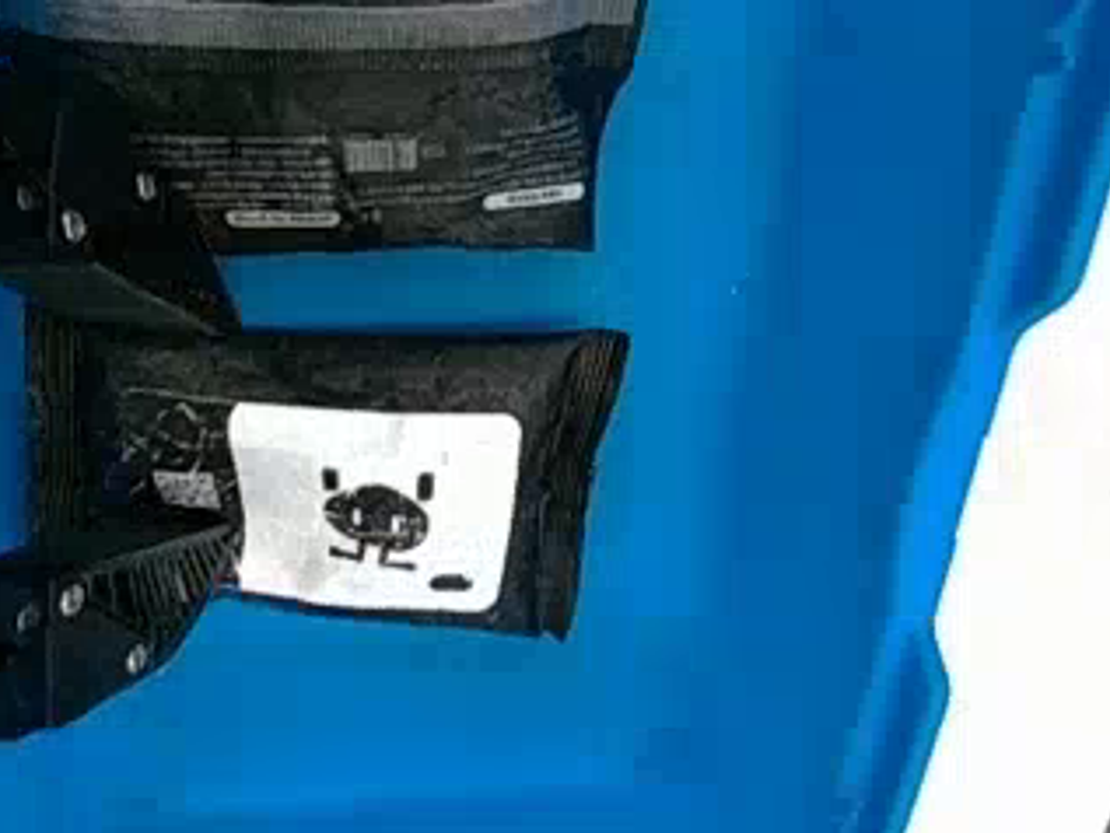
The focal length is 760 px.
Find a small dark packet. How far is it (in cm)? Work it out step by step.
Location: (390, 453)
Edges: (322, 612), (329, 339)
Apparent size = √((329 − 322)² + (612 − 339)²) = 273 px
True size ≈ 7.0 cm
Distance = focal length × true size / apparent size = 760 × 7.0 / 273 = 19.5 cm
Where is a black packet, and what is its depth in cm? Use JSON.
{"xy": [379, 124], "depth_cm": 16.0}
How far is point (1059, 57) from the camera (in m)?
0.134
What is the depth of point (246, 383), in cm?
18.0
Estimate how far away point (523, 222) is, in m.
0.177
